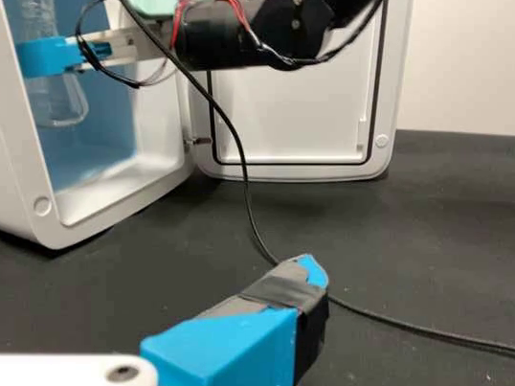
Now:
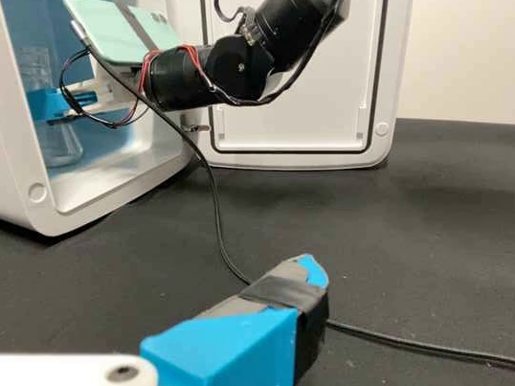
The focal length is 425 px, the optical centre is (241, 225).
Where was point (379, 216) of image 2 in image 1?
[379, 228]
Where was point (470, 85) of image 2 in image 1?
[469, 97]
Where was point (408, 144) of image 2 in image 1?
[408, 155]
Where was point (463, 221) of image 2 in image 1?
[463, 232]
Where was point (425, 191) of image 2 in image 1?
[425, 202]
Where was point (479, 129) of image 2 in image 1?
[478, 140]
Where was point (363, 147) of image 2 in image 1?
[363, 158]
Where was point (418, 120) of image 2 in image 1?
[418, 131]
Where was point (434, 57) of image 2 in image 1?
[432, 70]
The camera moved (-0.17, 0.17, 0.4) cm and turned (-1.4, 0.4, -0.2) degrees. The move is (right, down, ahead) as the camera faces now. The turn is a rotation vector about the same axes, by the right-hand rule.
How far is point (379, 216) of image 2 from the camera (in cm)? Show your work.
In image 1: (379, 228)
Lens distortion: small
Corrected for the turn = (379, 228) rotated by (1.4, -0.4, 0.2) degrees = (376, 218)
Parallax in x = 376 - 379 = -3 px, too small to triangulate
Depth by eye ≈ 44.7 cm
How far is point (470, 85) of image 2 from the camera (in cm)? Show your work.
In image 1: (469, 97)
Lens distortion: small
Corrected for the turn = (469, 97) rotated by (1.4, -0.4, 0.2) degrees = (467, 87)
Parallax in x = 467 - 470 = -3 px, too small to triangulate
Depth by eye ≈ 67.6 cm
